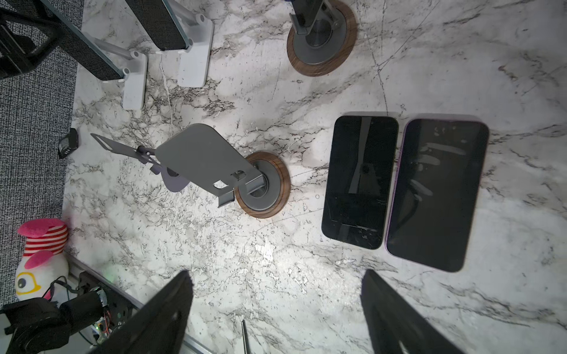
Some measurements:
Input: Does the TCP fall short of the black phone seen at (x=365, y=137) after 370 mm along its heading?
[A] Yes [B] No
Output: [B] No
Input: Up-down offset from the TCP line to the black phone seen at (x=365, y=137), per the wrist camera?
Output: Up: 15 mm
Input: Sideways adjustment for the black phone seen at (x=365, y=137)?
[A] right: 107 mm [B] left: 107 mm
Output: [A] right: 107 mm
